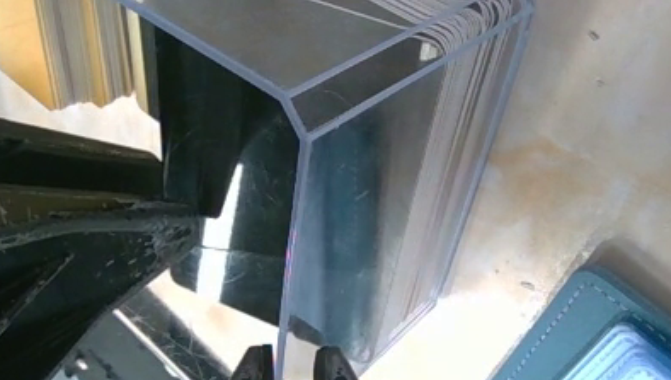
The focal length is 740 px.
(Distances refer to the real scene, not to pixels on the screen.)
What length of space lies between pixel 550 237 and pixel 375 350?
50 mm

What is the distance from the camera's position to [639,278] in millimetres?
147

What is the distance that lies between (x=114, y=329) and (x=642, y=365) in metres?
0.292

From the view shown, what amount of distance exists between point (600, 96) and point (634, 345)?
49mm

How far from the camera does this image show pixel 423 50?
0.122m

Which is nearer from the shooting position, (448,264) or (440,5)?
(440,5)

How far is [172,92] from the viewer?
0.144 m

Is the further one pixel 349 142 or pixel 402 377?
pixel 402 377

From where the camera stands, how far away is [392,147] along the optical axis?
127 millimetres

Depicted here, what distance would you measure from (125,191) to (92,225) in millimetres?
28

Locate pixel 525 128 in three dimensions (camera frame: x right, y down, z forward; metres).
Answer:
(0.038, -0.012, 0.151)

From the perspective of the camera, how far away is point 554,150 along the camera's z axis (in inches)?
5.85

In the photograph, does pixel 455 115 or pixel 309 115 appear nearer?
pixel 309 115

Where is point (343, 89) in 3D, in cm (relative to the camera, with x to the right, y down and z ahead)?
(0.1, -1.5, 11.1)

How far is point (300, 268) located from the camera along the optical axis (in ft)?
0.409

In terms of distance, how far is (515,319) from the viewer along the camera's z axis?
0.176 m

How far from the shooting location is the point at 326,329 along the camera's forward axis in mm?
146

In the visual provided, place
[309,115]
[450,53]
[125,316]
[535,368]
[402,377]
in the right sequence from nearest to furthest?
[309,115] → [450,53] → [535,368] → [402,377] → [125,316]

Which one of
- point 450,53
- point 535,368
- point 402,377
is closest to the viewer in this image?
point 450,53

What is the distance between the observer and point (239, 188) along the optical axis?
152mm

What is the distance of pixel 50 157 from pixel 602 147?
10.4cm

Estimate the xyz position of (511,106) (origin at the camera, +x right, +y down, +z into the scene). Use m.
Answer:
(0.035, -0.017, 0.152)
